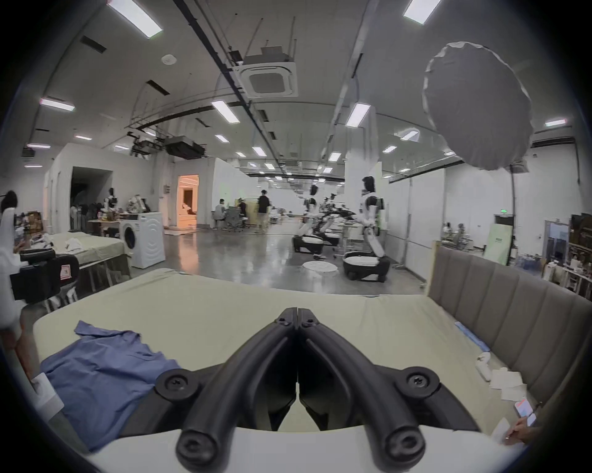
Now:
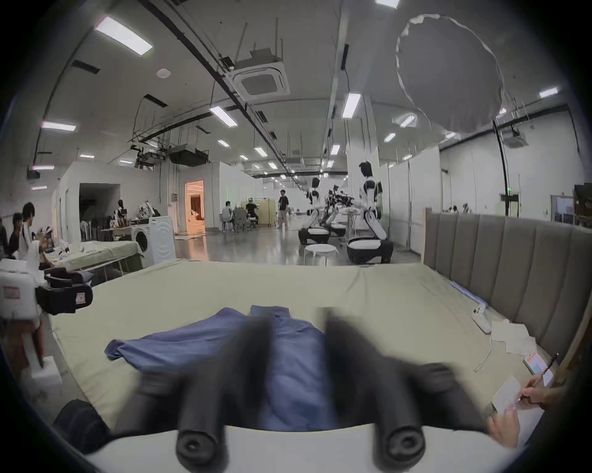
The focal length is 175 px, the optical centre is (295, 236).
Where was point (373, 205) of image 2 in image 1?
[374, 221]
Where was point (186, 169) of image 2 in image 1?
[181, 161]
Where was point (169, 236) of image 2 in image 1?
[159, 234]
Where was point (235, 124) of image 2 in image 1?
[236, 120]
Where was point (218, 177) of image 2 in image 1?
[212, 172]
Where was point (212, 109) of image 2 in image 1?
[214, 103]
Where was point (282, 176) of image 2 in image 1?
[277, 177]
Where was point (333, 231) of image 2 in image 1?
[326, 240]
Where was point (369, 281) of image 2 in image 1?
[378, 318]
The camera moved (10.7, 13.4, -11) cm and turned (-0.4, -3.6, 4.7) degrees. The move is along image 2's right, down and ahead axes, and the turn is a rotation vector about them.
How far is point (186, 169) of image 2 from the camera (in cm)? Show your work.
In image 1: (181, 161)
Lens distortion: too large to triangulate
Depth by eye: about 688.6 cm
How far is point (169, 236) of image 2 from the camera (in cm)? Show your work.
In image 1: (159, 234)
Lens distortion: too large to triangulate
Depth by eye: about 258.4 cm
